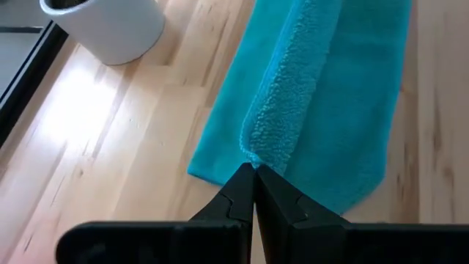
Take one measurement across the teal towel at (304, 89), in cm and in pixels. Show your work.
Actual span ≈ 14.0 cm
Edges: (228, 71), (393, 111)
Span in pixels = sqrt((393 - 228)^2 + (111 - 71)^2) = 170 px
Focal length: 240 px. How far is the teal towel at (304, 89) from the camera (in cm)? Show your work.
Depth = focal length * actual span / span in pixels = 240 * 14.0 / 170 = 19.8 cm
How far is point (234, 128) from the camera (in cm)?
20.2
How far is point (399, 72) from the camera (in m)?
0.187
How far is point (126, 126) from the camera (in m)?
0.239
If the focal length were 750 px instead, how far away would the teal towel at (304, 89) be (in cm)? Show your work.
Depth = focal length * actual span / span in pixels = 750 * 14.0 / 170 = 61.8 cm
